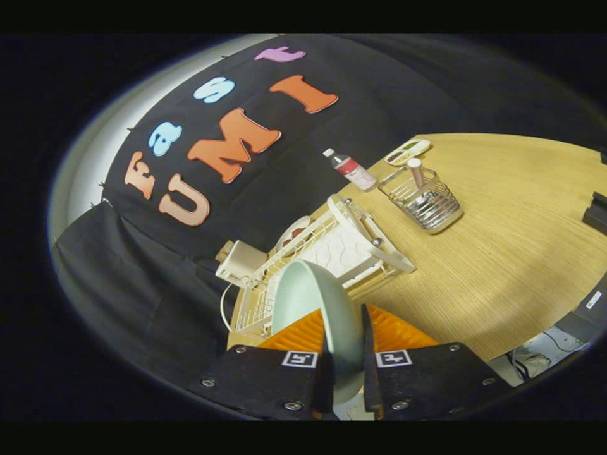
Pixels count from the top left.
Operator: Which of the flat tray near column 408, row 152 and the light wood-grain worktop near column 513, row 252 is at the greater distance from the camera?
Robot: The flat tray.
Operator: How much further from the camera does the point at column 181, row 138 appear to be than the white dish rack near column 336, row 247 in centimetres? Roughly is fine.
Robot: 27 centimeters.
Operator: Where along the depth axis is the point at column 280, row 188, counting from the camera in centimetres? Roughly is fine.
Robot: 83 centimeters.
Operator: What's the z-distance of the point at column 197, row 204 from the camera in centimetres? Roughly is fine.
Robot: 87 centimeters.
